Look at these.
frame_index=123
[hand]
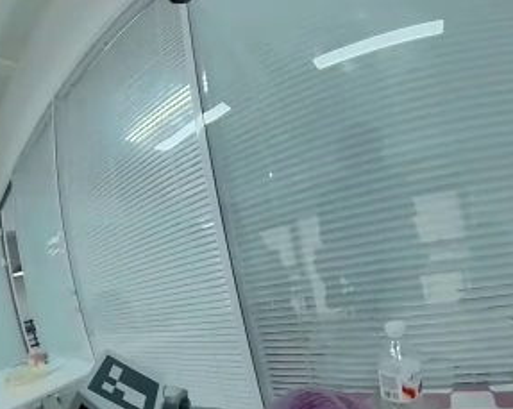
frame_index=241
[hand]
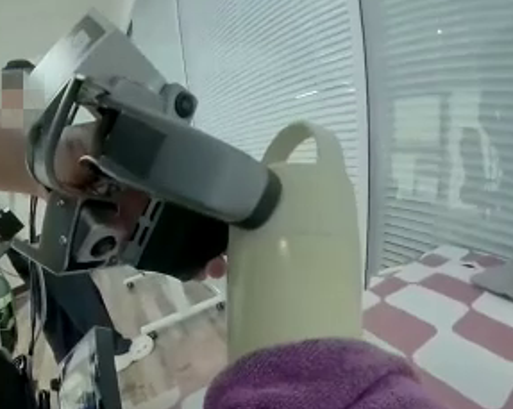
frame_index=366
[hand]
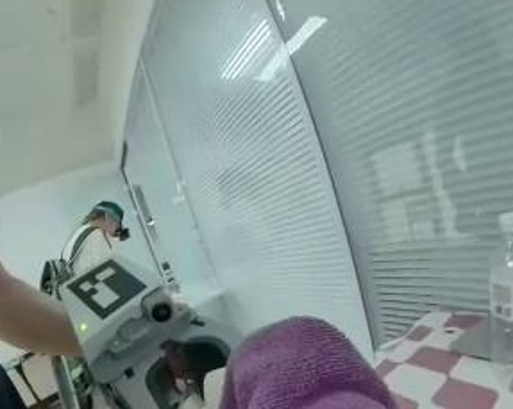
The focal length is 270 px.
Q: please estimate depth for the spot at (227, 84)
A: 103.7 cm
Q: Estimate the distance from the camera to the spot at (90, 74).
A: 303.9 cm
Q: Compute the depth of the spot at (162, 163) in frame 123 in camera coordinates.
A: 94.7 cm
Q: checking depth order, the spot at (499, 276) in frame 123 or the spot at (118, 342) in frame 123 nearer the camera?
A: the spot at (499, 276) in frame 123
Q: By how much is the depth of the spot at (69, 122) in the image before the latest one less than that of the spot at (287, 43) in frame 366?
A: 63.2 cm
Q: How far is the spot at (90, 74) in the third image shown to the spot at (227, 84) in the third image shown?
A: 295.0 cm
